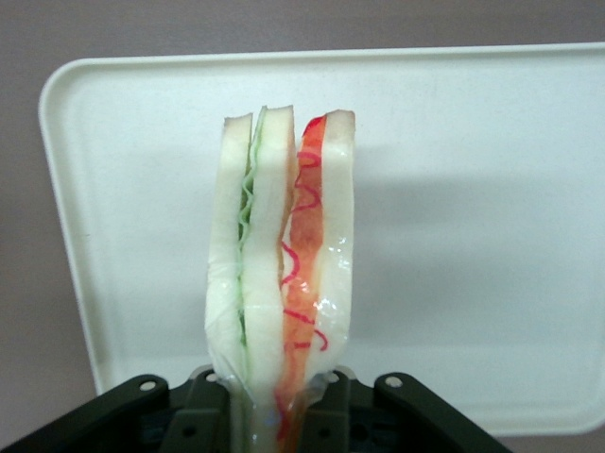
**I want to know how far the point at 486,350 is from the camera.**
I'd say 27.0 cm.

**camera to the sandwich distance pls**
It's 10.8 cm away.

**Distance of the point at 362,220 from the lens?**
It's 24.3 cm away.

